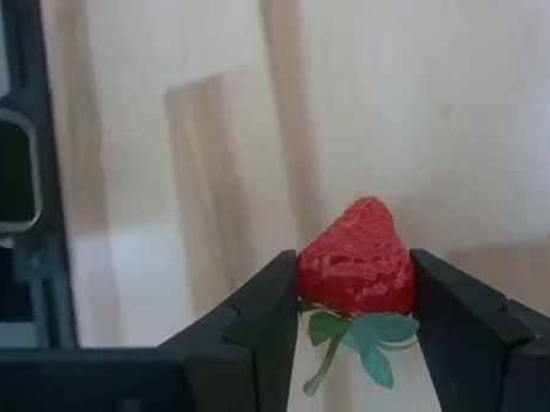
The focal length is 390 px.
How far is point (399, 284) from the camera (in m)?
0.090
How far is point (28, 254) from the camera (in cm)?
15.9
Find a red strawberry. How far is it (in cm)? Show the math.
Pixel: (356, 271)
Opposite edges: (298, 255), (408, 255)
Span in the image = 408 - 298 = 110 px
True span ≈ 2.7 cm
Distance = focal length · true span / span in the image = 390 · 2.7 / 110 = 9.6 cm
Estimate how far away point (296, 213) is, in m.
0.131
